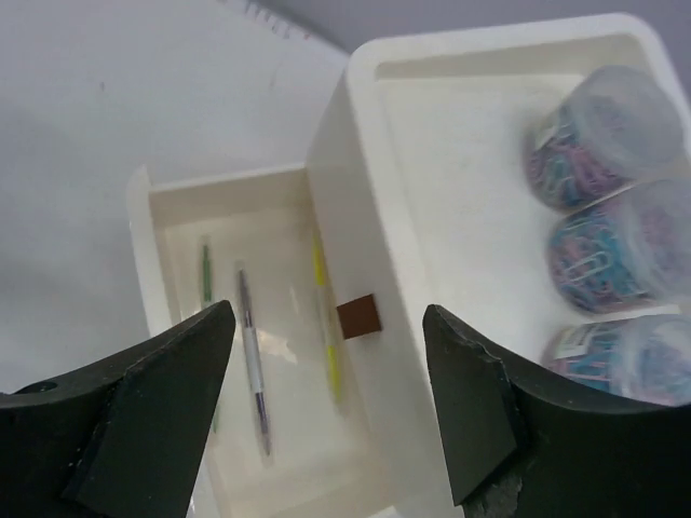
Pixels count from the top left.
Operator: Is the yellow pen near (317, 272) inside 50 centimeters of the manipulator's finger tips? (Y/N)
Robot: Y
